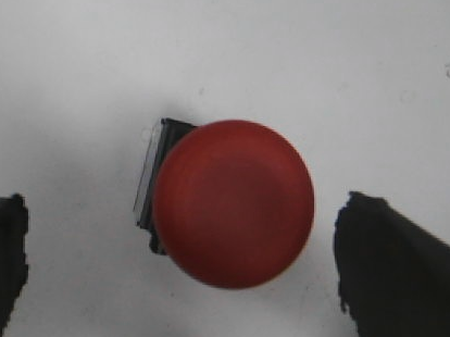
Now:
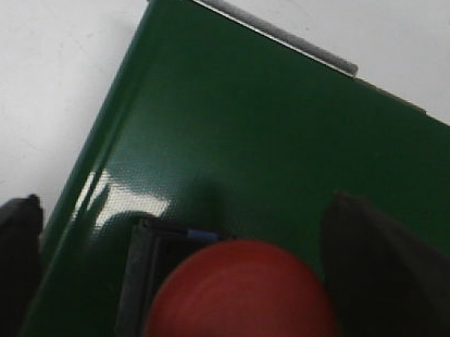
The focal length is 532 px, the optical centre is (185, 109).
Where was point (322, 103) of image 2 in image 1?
out of view
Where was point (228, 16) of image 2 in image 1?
out of view
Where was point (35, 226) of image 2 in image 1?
on the gripper
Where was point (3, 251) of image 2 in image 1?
on the gripper
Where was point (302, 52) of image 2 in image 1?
out of view
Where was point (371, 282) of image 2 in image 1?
on the gripper
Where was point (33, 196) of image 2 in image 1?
on the gripper
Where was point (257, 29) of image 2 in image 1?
out of view
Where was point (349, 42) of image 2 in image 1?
out of view
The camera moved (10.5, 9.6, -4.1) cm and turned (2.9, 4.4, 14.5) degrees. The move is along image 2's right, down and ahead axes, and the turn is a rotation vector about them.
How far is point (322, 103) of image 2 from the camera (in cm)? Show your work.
In image 1: out of view, so can't triangulate
Estimated depth ≈ 19.4 cm
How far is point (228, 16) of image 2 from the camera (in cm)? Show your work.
In image 1: out of view, so can't triangulate
Estimated depth ≈ 18.9 cm
